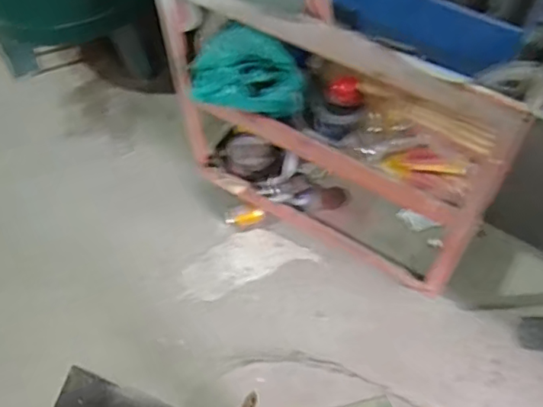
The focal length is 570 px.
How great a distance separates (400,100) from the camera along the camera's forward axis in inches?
47.24

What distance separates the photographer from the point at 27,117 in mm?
1865

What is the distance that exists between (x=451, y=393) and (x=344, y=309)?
322mm

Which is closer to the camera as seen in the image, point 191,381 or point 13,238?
point 191,381

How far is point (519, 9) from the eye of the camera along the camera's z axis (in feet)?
2.71

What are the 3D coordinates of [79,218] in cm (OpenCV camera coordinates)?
(-60.3, 4.7, 180.6)

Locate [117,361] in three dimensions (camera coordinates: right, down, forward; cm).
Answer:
(-39.2, 40.4, 146.7)

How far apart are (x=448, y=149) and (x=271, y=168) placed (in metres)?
0.52

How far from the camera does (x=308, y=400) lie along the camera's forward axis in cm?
138.4

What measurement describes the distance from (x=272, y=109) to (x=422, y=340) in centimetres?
68.6

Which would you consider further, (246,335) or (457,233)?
(246,335)

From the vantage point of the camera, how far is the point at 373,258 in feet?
4.73

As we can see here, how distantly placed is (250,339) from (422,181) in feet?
2.00

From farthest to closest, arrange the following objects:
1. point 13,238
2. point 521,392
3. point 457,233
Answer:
point 13,238, point 521,392, point 457,233

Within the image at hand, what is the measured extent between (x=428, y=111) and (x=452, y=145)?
3.57 inches

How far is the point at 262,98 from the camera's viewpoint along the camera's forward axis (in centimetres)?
119.3

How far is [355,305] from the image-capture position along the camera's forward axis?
1488mm

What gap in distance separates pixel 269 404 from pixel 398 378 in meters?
0.32

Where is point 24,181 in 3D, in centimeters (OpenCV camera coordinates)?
(-79.2, -7.0, 184.5)

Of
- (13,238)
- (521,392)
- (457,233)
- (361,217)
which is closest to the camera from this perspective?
(457,233)

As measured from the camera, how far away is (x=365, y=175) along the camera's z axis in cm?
118.2

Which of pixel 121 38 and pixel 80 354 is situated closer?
pixel 80 354

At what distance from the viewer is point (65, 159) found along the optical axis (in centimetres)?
186.0
